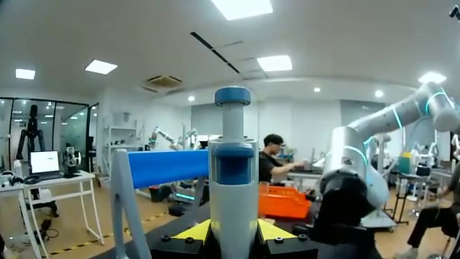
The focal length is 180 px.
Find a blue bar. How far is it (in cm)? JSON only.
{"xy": [151, 166], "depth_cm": 32.1}
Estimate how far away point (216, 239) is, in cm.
9.6
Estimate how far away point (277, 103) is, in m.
5.35
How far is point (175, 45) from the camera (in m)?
2.42
